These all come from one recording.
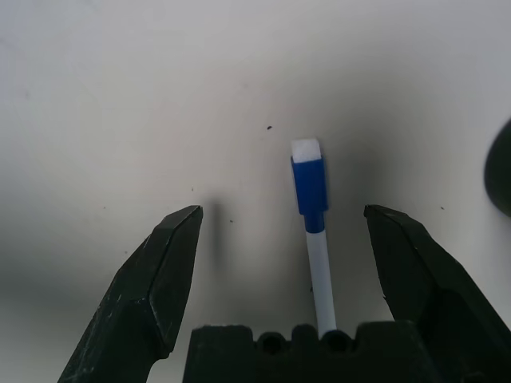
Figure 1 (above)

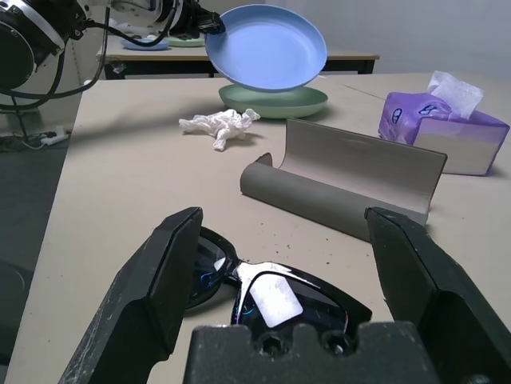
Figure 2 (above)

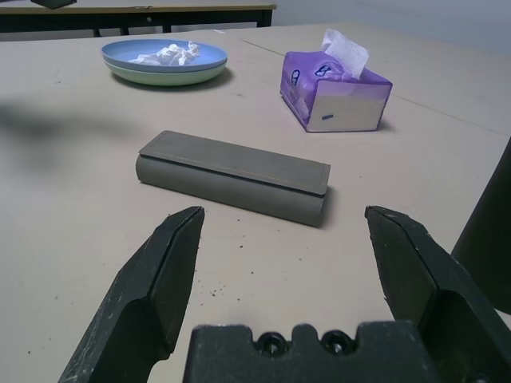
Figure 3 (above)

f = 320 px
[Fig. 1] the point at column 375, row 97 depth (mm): 125
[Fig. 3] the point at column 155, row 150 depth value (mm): 254
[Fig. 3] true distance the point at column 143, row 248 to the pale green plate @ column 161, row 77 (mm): 384
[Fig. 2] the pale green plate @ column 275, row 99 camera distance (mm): 561
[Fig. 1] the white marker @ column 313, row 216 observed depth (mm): 145
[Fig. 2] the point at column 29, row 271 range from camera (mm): 374
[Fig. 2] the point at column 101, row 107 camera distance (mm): 492
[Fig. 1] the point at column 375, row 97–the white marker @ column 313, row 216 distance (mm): 57
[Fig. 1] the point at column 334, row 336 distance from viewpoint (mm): 62
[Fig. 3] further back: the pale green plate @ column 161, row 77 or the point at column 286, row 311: pale green plate @ column 161, row 77
